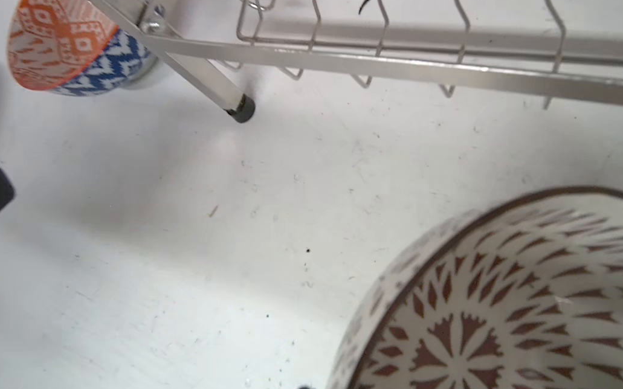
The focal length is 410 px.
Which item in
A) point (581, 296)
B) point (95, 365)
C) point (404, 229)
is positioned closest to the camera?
point (581, 296)

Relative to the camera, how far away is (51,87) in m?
0.256

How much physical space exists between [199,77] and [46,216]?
18.4cm

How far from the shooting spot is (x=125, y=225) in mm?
276

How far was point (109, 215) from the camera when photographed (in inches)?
11.19

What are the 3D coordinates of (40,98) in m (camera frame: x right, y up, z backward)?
(-0.231, 0.078, -0.356)

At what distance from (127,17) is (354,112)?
4.58 inches

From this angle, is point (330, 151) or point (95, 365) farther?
point (95, 365)

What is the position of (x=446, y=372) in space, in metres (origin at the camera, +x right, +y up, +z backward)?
(0.045, -0.055, -0.136)

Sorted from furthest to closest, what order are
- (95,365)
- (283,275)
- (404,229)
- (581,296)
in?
(95,365) → (283,275) → (404,229) → (581,296)

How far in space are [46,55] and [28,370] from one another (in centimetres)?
20.3

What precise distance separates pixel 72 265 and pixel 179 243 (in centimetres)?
9.1

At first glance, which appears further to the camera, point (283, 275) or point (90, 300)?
point (90, 300)

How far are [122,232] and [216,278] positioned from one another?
83 millimetres

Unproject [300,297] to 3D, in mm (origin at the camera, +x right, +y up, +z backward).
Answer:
(-5, -49, -211)

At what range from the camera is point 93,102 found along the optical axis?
0.323 m

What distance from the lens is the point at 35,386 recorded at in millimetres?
275

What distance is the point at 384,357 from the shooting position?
0.403ft

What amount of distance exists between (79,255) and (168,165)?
0.087 meters

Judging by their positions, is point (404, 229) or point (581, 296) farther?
point (404, 229)

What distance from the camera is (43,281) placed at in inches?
11.62

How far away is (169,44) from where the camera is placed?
0.580 ft

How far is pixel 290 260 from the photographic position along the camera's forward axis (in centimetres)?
21.8
